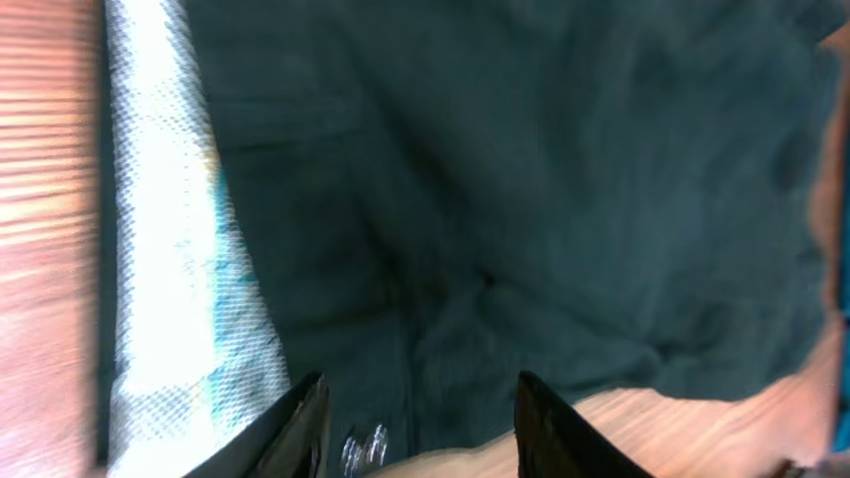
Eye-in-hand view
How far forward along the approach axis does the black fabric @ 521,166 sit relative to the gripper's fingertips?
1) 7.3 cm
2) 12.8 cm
2
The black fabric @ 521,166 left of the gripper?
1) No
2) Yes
1
